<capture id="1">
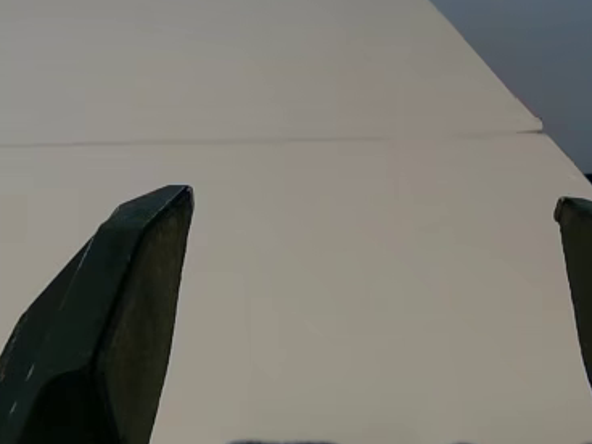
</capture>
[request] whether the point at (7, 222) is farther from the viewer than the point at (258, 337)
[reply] yes
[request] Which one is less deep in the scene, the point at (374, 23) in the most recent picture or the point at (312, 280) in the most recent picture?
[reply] point at (312, 280) in the most recent picture
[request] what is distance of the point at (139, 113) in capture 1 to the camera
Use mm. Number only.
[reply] 494
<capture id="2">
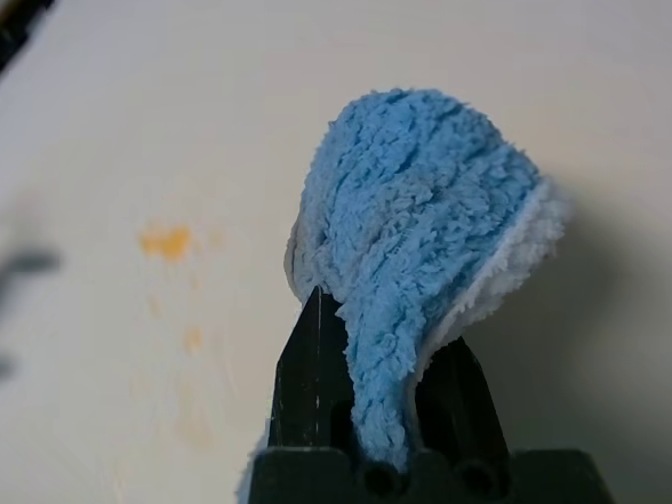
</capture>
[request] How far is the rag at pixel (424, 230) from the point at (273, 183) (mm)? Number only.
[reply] 201
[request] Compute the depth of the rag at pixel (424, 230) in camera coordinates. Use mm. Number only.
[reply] 80
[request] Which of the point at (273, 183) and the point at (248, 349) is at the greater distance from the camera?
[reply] point at (273, 183)
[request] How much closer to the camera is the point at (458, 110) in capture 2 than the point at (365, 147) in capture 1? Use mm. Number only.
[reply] 373
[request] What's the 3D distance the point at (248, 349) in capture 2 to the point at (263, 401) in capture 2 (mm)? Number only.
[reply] 29
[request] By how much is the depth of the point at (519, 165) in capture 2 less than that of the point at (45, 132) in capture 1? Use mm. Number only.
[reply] 379
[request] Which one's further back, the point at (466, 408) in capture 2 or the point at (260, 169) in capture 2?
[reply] point at (260, 169) in capture 2
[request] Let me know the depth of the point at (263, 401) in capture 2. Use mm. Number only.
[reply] 211
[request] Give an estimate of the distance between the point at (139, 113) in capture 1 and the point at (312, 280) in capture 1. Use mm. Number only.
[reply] 227
